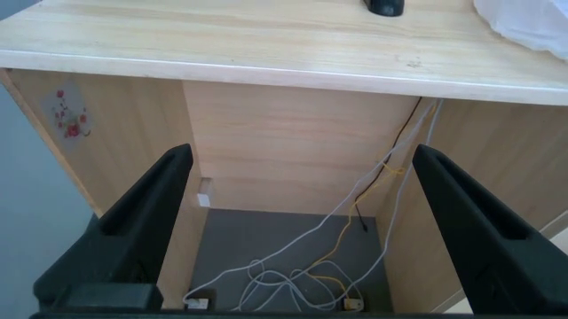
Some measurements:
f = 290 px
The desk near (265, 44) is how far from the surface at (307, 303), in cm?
102.6 cm.
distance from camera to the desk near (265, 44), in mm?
316 mm.
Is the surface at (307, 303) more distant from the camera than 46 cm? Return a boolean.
True
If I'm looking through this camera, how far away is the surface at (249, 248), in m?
1.231 m.
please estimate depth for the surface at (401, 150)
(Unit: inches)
40.9 in.
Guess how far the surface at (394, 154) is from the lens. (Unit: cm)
105.8 cm.
